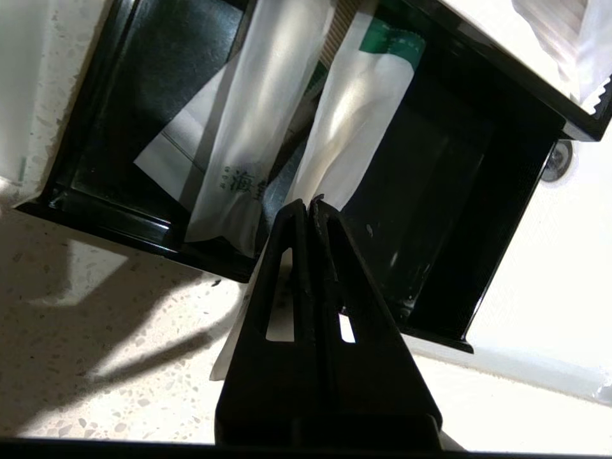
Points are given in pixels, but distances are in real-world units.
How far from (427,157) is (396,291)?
77mm

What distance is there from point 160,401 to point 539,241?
1.442ft

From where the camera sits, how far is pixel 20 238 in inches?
6.98

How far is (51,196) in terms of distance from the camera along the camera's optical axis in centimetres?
16.2

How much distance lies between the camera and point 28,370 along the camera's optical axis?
189mm

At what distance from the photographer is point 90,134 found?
0.559ft

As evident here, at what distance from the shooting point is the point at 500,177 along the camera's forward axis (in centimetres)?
23.8

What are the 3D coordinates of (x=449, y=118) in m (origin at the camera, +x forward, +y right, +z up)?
(0.236, 0.078, 0.061)

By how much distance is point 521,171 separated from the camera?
23.1 centimetres

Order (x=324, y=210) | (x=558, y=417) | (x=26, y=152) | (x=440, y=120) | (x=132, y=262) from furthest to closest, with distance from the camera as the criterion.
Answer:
(x=558, y=417), (x=440, y=120), (x=132, y=262), (x=26, y=152), (x=324, y=210)

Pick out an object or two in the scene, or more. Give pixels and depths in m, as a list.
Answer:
- long sachet (356, 128): 0.168 m

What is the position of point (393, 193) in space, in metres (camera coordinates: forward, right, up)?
(0.234, 0.048, 0.019)

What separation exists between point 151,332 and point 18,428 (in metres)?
0.078

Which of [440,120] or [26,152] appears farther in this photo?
[440,120]

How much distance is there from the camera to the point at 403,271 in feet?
0.797

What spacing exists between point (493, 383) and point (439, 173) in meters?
0.178

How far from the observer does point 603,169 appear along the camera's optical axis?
1.682ft

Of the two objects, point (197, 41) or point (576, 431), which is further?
point (576, 431)
